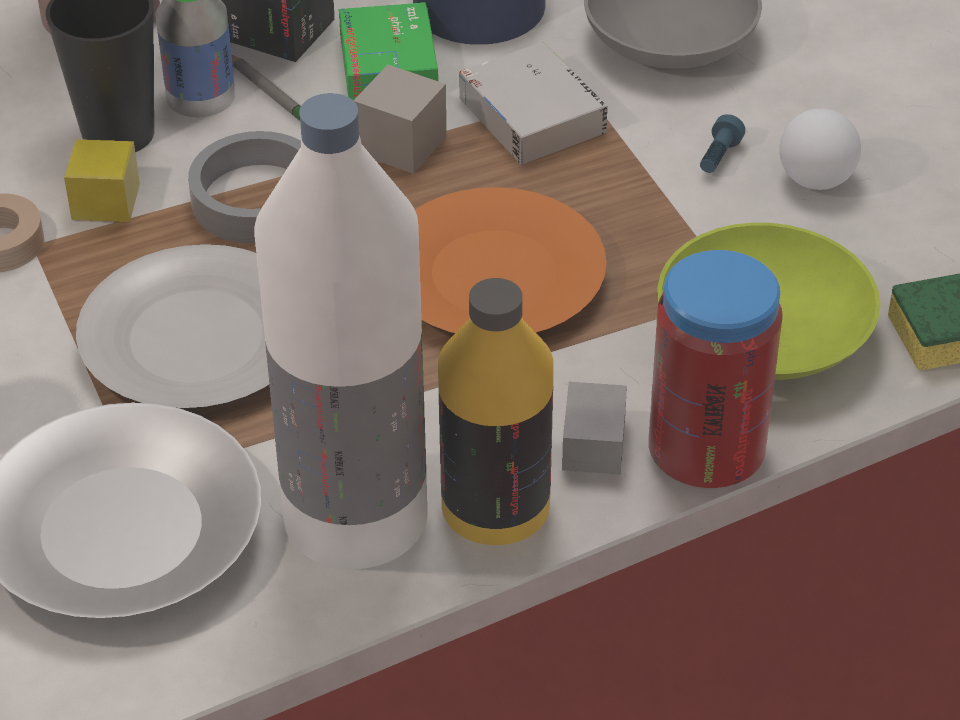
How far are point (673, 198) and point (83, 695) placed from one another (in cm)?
56.1

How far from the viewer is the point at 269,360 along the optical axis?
1.245 meters

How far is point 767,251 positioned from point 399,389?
1.193 feet

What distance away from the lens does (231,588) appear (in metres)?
1.319

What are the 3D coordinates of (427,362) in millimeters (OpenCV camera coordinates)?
(-34, 2, 1453)

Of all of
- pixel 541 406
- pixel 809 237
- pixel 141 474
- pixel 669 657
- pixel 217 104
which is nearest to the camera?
pixel 541 406

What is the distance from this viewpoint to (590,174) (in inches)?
62.49

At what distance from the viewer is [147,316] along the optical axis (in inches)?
58.24

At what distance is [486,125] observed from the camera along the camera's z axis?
5.324 ft

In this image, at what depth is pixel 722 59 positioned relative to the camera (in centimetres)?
168.3

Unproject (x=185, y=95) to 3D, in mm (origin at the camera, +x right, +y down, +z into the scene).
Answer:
(-214, -192, 1623)

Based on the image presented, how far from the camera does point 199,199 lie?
1.533m

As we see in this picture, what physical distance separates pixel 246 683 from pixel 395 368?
0.668 feet

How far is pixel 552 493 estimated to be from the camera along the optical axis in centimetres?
137.2

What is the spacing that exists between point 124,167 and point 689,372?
0.453m

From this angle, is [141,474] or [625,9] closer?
[141,474]

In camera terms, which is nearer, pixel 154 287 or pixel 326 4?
pixel 154 287
